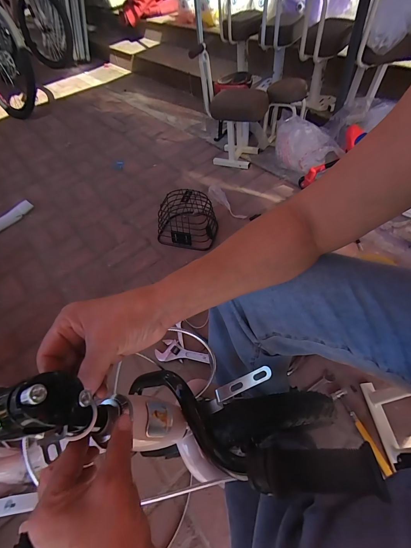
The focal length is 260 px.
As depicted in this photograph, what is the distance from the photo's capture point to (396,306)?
348 millimetres

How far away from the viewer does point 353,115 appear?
1150mm

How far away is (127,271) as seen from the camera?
3.305 ft

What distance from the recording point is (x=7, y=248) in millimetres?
1106

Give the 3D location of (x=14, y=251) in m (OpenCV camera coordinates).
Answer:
(-0.825, -0.097, 1.098)

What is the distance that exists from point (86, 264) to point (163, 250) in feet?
1.007

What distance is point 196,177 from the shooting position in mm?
1294

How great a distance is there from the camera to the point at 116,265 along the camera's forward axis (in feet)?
3.359

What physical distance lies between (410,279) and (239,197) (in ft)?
2.900

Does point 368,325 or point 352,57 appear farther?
point 352,57

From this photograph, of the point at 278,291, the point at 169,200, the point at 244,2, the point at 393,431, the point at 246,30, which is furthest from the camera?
the point at 244,2

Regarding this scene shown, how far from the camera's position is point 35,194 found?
4.216 feet

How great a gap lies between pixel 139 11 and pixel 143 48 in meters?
0.211

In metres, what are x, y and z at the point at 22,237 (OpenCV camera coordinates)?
(-0.807, -0.161, 1.125)

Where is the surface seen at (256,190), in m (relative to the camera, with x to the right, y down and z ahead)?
(0.236, -0.387, 1.191)

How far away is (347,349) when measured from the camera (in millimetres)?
366

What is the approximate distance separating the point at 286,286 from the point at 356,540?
24.6 centimetres

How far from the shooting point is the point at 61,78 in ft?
6.918

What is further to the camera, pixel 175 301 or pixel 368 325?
pixel 368 325

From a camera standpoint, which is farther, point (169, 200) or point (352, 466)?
point (169, 200)

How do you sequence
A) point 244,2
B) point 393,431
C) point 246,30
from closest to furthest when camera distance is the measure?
point 393,431 → point 246,30 → point 244,2

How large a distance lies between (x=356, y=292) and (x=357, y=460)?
0.199m

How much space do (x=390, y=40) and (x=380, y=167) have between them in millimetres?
1145
